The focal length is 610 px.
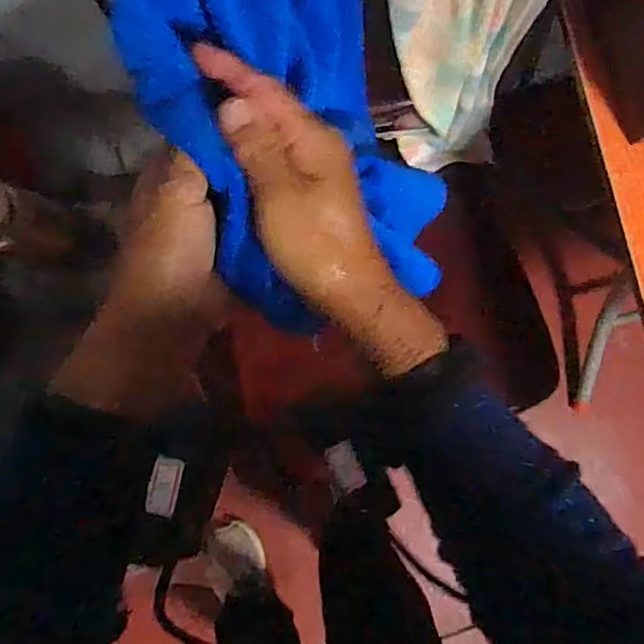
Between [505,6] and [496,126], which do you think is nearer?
[505,6]

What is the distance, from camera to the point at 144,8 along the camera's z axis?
316 mm

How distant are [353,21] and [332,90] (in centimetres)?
5.2

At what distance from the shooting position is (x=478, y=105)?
680 mm

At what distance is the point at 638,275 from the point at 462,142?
32.3 centimetres

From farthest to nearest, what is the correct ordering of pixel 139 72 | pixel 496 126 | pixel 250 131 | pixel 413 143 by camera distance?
pixel 496 126 > pixel 413 143 > pixel 139 72 > pixel 250 131

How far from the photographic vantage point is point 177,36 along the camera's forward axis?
1.050ft

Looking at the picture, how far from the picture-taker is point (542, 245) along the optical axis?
115.6cm

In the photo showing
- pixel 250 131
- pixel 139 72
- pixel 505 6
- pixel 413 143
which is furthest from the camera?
pixel 413 143

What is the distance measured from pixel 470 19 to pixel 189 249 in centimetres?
35.7

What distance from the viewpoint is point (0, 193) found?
681 mm

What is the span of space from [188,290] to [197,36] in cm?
13.4

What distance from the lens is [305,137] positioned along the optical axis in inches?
11.47

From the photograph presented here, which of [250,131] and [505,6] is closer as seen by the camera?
[250,131]

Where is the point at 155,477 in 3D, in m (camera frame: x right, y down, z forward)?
(-0.072, 0.067, 0.301)

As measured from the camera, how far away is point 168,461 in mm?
300

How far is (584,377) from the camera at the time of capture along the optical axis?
1.138 metres

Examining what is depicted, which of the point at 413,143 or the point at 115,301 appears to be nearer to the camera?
the point at 115,301

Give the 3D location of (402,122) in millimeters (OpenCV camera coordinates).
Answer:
(99, -244, 713)

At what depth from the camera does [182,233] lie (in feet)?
1.044

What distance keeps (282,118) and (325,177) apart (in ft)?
0.117

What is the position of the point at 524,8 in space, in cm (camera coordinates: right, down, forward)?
(18.3, -28.4, 50.5)

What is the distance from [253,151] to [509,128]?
0.962m
